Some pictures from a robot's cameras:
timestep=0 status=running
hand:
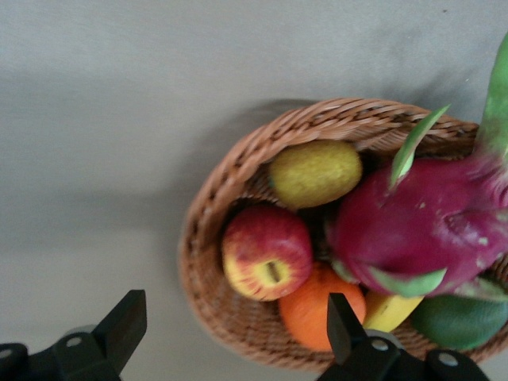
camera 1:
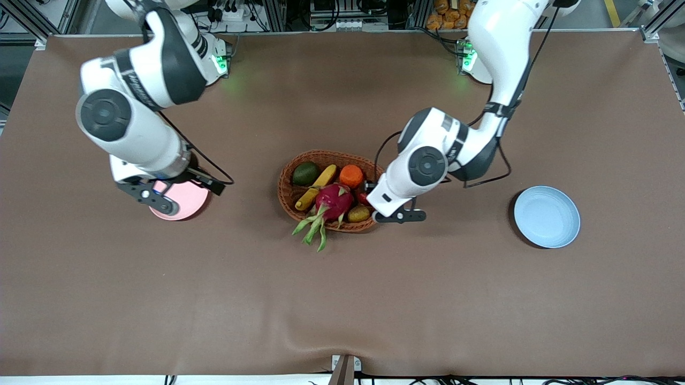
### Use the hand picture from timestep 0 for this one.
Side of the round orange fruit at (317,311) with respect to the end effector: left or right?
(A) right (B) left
(A)

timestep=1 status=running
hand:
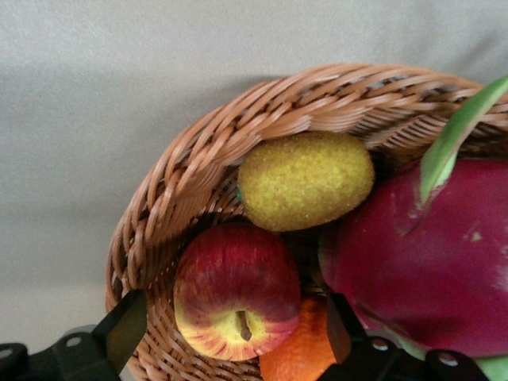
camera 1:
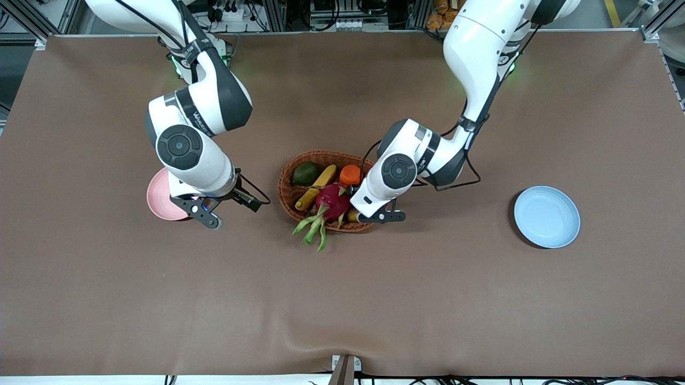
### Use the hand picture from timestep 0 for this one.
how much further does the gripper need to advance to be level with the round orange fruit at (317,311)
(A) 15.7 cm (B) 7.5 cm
(B)

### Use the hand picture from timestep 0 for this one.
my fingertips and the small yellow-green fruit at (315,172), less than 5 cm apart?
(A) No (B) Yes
(A)

